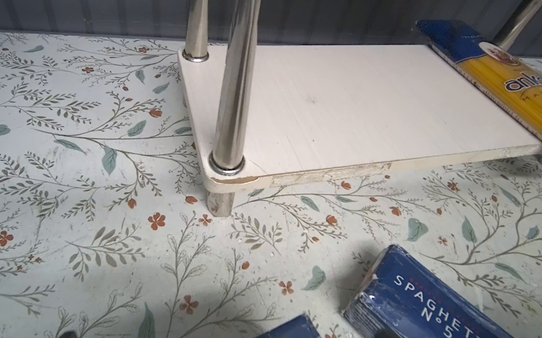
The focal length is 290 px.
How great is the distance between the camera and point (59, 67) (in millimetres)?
371

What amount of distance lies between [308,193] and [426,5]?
0.481 m

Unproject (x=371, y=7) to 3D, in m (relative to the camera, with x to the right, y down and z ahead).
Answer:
(0.177, -0.276, 0.584)

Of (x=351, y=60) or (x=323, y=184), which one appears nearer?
(x=323, y=184)

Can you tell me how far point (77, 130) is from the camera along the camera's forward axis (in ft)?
1.013

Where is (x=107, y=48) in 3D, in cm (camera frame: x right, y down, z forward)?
(-25.1, -17.2, 42.2)

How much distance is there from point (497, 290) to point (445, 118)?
16.5 centimetres

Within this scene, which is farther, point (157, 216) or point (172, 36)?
point (172, 36)

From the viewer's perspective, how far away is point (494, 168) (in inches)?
16.95

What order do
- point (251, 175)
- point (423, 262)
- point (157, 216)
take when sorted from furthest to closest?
point (423, 262) → point (157, 216) → point (251, 175)

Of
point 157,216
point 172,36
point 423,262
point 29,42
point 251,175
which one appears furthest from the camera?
point 172,36

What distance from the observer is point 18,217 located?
0.229m

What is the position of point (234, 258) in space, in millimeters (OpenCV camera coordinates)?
(-34, 75, 259)

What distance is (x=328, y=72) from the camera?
1.214 feet

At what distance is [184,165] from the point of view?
0.313 metres

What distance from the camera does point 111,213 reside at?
0.256 m

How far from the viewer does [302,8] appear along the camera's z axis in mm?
551

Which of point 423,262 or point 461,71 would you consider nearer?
point 423,262

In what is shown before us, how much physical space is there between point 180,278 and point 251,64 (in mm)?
168

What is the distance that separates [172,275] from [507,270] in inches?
12.69

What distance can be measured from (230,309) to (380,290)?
0.373 ft

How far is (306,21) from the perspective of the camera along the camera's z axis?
22.39 inches

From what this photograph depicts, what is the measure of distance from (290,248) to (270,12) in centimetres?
42.2
